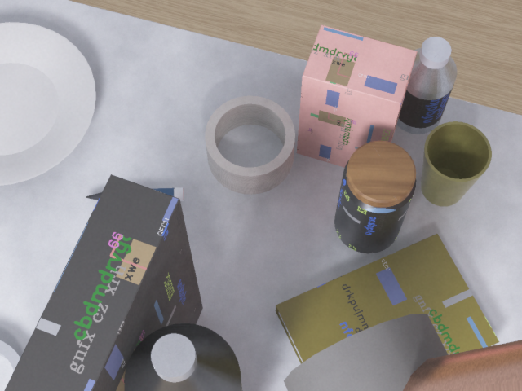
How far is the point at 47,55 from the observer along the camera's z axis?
1066mm

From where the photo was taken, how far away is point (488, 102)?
5.938 feet

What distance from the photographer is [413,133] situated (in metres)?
1.036

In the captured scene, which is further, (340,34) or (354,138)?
(354,138)

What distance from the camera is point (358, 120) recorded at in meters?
0.915

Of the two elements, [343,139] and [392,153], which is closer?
[392,153]

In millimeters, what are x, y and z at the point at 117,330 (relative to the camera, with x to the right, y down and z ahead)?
(-101, 95, 651)

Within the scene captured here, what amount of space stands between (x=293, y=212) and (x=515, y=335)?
0.866 feet

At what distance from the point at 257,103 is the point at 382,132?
0.151 m

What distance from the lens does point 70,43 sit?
1.061 m

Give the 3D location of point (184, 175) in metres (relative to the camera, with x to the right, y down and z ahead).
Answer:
(-0.084, -0.022, 1.018)

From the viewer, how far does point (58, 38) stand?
1065 mm

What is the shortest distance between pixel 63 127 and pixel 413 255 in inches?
16.12

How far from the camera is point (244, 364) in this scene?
0.934 m

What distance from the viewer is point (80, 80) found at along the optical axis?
3.438ft

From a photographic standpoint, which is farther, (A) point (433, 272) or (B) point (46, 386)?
(A) point (433, 272)

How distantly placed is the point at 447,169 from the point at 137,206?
1.454 ft
